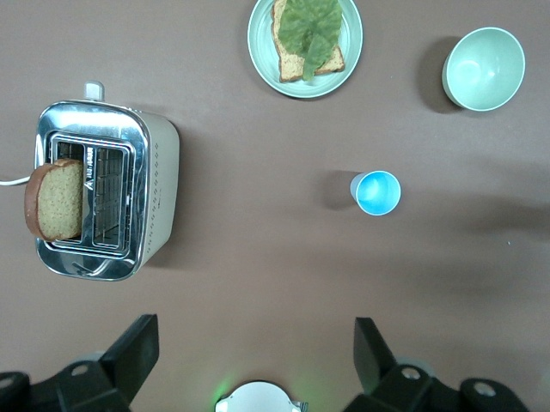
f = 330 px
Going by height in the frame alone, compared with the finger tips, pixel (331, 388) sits lower.
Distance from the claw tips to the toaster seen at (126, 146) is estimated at 14.5 inches.
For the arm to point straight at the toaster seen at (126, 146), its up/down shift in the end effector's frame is 4.8 inches up.
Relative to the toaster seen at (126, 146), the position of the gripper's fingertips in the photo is lower.
